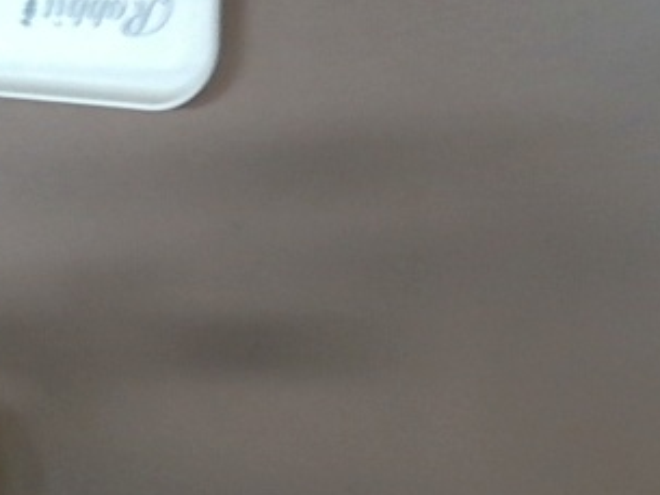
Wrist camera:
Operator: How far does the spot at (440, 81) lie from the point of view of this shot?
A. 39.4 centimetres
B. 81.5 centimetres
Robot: A.
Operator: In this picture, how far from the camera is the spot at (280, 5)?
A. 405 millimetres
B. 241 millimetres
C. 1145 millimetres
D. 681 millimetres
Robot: A.
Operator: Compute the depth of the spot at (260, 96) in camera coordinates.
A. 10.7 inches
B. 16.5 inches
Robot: B.
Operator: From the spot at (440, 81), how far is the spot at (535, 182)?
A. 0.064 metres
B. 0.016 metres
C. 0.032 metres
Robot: A.
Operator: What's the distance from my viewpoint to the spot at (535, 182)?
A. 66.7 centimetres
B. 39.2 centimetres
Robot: B.
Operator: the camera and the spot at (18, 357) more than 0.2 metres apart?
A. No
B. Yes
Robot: B.
